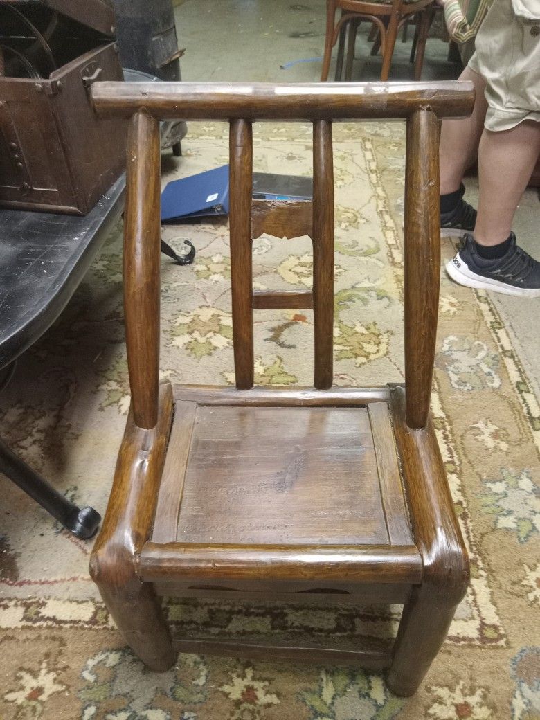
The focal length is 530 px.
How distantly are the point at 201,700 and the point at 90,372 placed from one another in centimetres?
79

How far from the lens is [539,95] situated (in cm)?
127

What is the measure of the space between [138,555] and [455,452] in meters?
0.77

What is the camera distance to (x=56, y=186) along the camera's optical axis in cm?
107

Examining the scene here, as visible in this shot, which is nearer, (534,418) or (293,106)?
(293,106)

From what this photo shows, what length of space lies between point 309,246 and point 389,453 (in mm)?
1125

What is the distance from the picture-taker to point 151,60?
187cm

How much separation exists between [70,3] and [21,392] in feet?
2.74

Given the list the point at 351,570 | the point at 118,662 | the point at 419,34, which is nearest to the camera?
the point at 351,570

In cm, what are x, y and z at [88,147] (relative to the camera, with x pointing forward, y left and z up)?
(110, 37, 44)

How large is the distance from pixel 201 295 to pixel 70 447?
0.60m

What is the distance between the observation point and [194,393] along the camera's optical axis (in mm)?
836

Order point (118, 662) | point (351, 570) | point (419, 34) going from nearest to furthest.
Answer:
point (351, 570) → point (118, 662) → point (419, 34)

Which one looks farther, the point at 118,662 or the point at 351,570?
the point at 118,662

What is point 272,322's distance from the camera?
4.85 ft

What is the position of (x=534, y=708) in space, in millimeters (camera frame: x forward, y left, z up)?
(808, -399, -527)

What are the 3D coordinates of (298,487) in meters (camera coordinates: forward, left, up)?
(0.71, -0.04, -0.17)

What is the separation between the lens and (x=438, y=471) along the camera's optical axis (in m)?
0.69

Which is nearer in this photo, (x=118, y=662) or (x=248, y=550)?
(x=248, y=550)

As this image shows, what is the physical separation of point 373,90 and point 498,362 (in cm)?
92

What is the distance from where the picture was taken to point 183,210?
1.82m

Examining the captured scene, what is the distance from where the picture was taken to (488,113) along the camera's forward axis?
1386mm

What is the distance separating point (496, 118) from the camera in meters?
1.36
